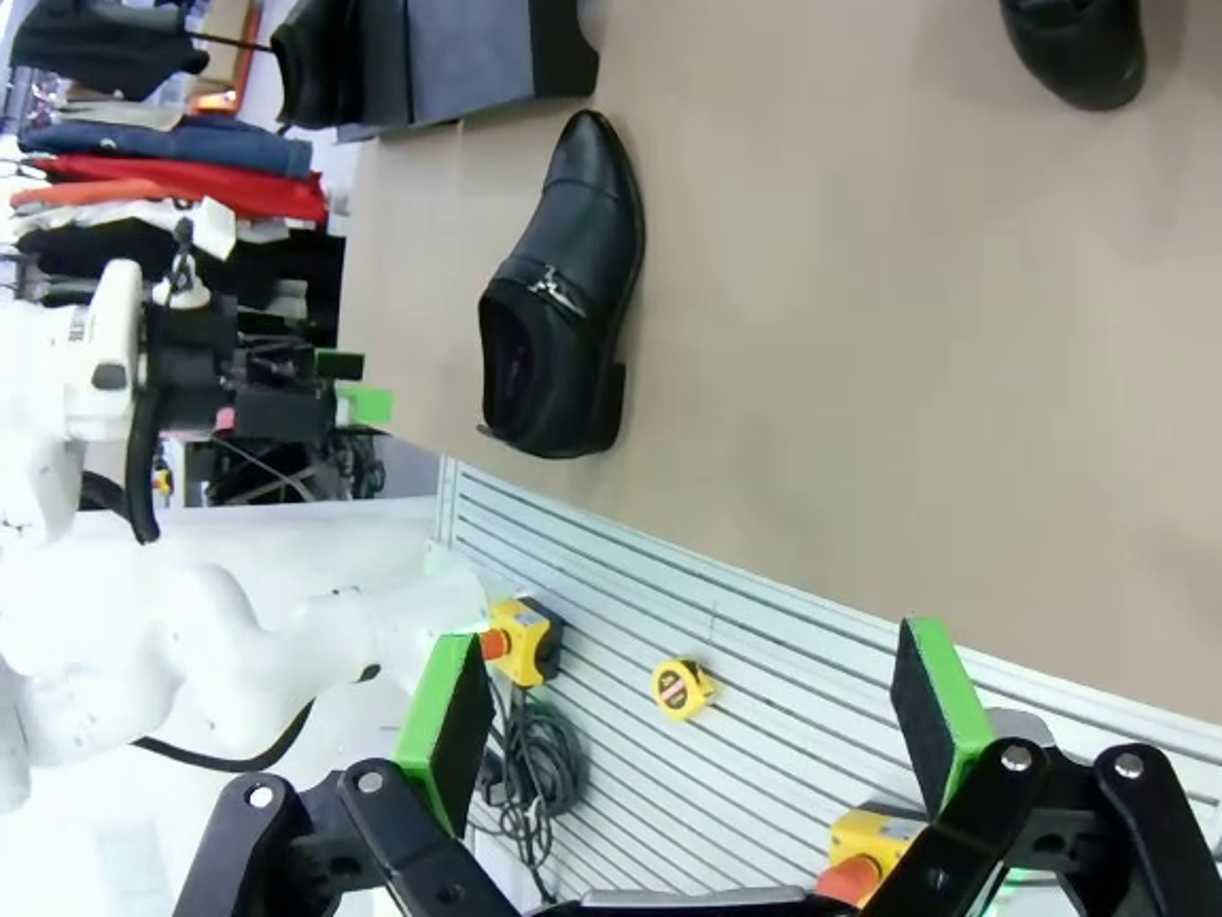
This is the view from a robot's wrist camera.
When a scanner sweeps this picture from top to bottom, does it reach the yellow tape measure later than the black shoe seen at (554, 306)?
yes
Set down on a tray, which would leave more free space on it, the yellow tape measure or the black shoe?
the yellow tape measure
